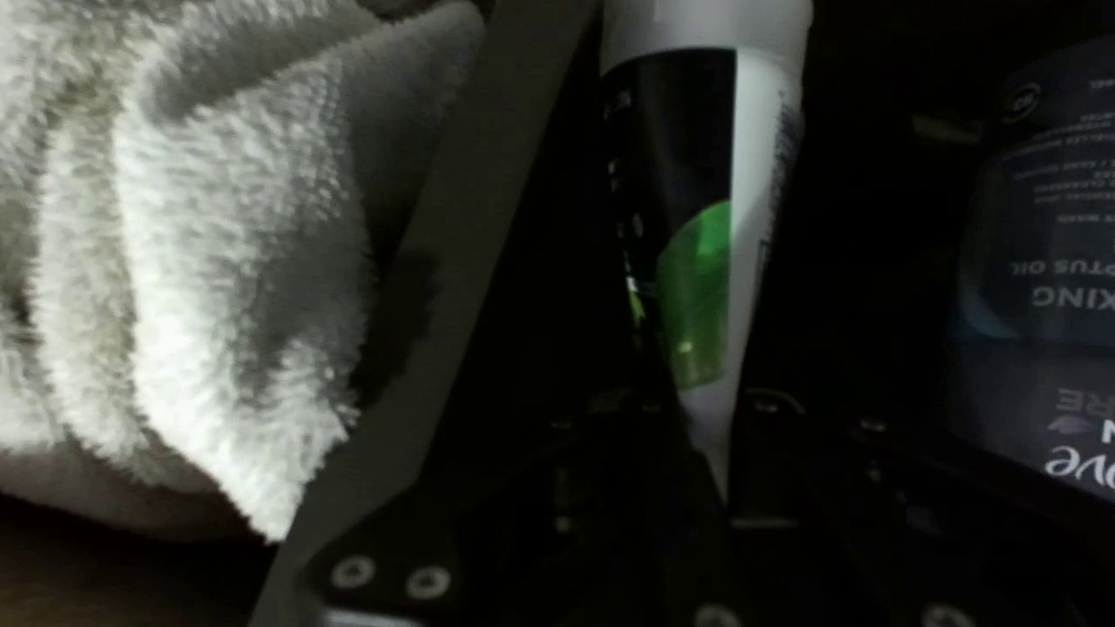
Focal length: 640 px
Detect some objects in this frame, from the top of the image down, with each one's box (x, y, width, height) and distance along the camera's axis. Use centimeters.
1. white fluffy towel: [0, 0, 483, 541], 10.5 cm
2. dark blue bottle: [948, 2, 167, 498], 15.3 cm

